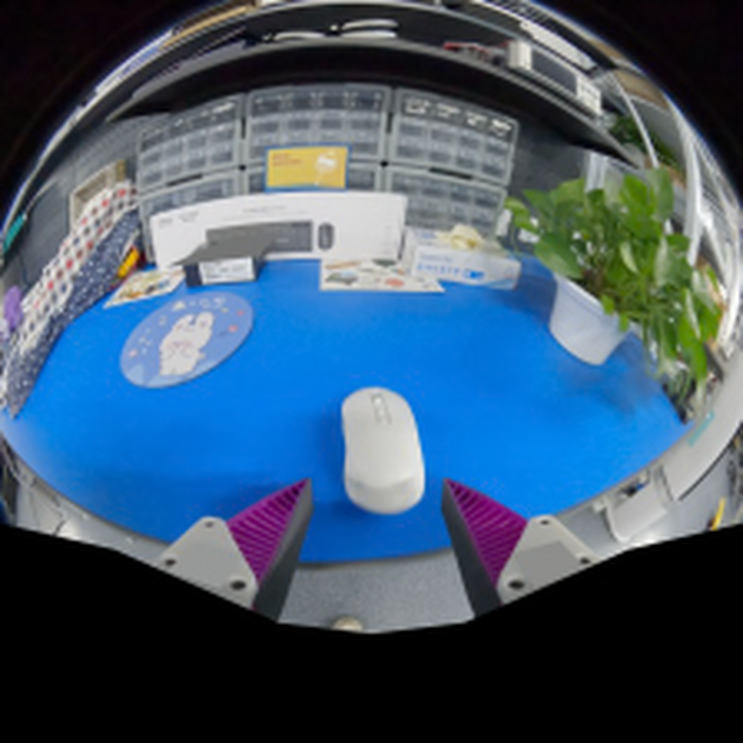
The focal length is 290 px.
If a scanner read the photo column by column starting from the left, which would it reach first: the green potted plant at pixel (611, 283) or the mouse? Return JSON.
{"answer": "the mouse"}
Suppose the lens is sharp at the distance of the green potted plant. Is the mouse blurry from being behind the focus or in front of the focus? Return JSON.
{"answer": "in front of the focus"}
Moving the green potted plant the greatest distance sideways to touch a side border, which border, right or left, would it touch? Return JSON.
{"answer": "left"}
